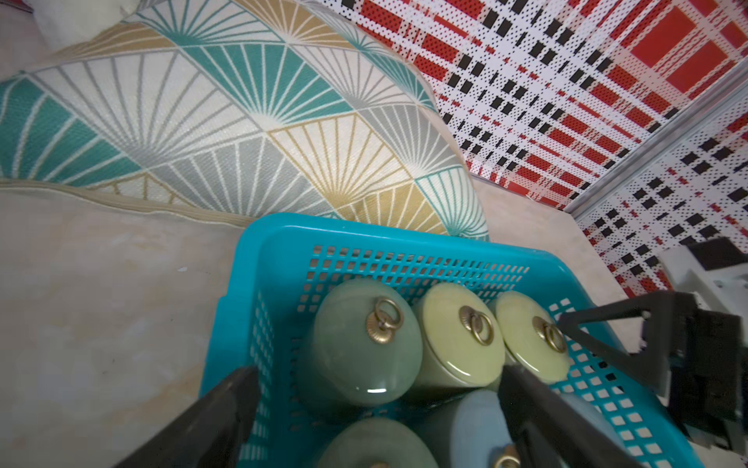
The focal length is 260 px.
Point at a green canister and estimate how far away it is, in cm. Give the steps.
Location: (362, 350)
Opposite edges: (310, 330), (413, 380)
Span in the image = √((413 - 310)² + (380 - 330)²) = 114 px
Real span ≈ 7.5 cm
Distance = focal length × real span / span in the image = 260 × 7.5 / 114 = 17.1 cm
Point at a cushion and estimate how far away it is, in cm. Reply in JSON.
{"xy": [240, 109], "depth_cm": 18.0}
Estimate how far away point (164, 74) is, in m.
0.165
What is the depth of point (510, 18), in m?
0.440
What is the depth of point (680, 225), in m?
0.564
